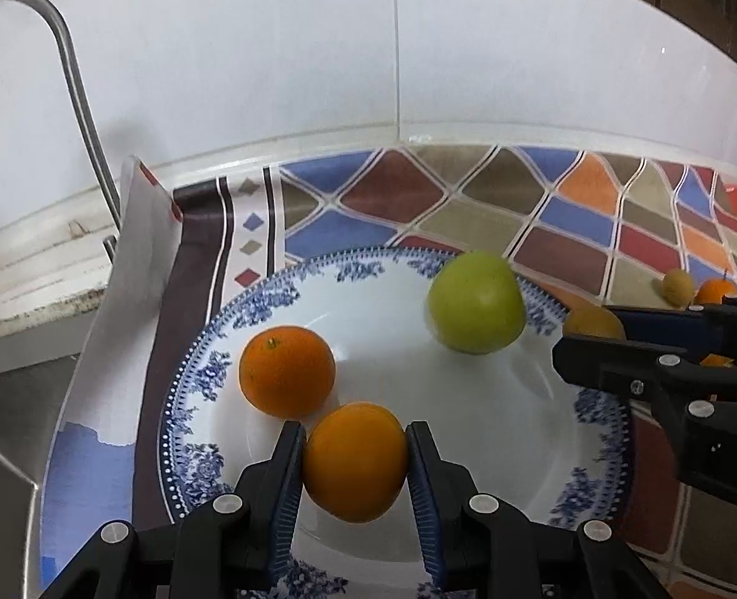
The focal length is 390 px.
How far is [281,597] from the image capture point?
97 millimetres

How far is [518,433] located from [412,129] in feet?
0.906

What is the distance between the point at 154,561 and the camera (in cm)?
5.5

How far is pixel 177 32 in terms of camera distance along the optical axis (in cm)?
21.8

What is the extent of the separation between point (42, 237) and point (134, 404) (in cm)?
24.1

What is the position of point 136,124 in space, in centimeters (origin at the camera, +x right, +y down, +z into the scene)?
(-19.0, -15.1, 25.5)

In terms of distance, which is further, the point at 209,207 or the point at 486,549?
the point at 209,207

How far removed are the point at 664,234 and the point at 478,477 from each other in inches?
13.38

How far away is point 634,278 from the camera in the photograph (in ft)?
0.812

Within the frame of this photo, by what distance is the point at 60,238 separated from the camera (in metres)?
0.275

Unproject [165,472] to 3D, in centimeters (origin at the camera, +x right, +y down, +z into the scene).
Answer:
(-8.4, 7.0, 13.1)

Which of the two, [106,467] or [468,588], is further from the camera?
[106,467]

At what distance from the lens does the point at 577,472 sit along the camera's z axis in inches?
5.20

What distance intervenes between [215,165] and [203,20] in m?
0.128

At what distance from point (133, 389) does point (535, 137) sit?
1.349ft

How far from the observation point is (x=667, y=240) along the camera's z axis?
29.7 cm

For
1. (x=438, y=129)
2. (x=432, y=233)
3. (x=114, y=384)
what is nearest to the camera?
(x=114, y=384)

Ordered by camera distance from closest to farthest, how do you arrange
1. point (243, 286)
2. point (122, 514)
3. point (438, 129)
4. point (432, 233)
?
point (122, 514) < point (243, 286) < point (432, 233) < point (438, 129)

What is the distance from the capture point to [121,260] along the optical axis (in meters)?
0.190

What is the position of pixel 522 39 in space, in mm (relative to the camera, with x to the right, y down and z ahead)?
(147, -250, 283)

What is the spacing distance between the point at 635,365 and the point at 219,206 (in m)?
0.301

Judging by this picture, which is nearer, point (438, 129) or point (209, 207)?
point (209, 207)

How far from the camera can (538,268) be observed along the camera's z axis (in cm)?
25.3
